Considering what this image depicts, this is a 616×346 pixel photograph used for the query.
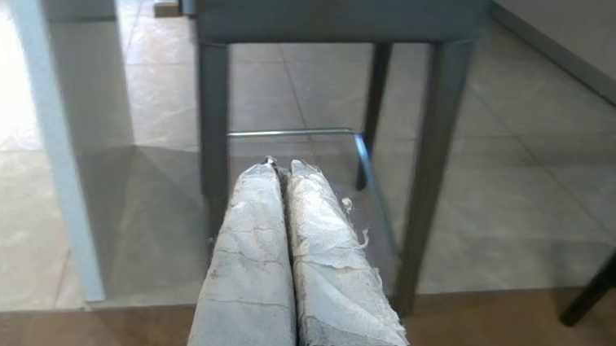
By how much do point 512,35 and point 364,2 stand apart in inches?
72.06

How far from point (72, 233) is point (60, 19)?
35.1 centimetres

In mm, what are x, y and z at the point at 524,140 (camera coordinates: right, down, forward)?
(608, -89, 1616)

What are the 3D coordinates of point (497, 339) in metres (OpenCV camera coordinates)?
(0.340, 0.305, 0.995)

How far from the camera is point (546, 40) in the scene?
2.116 metres

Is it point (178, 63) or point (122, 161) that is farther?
point (178, 63)

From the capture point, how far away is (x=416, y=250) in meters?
0.928

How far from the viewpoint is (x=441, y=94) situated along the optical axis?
0.783 meters

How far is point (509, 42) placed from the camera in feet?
7.378

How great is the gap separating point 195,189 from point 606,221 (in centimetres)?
97.1

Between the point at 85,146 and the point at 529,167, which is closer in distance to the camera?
the point at 85,146

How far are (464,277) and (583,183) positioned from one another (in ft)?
1.741

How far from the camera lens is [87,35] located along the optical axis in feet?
3.025

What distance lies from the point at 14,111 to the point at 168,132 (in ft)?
1.713

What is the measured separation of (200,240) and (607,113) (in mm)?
1363

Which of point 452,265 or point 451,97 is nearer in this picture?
point 451,97

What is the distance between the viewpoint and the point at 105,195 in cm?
100.9

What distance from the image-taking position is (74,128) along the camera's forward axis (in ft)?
2.617

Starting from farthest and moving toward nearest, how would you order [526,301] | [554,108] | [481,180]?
[554,108] > [481,180] > [526,301]

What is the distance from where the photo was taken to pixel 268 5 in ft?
2.188

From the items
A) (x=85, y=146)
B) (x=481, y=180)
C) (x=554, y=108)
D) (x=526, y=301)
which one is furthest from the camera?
(x=554, y=108)

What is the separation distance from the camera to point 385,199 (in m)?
1.324

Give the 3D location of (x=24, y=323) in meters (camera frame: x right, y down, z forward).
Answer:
(-0.525, 0.279, 0.900)
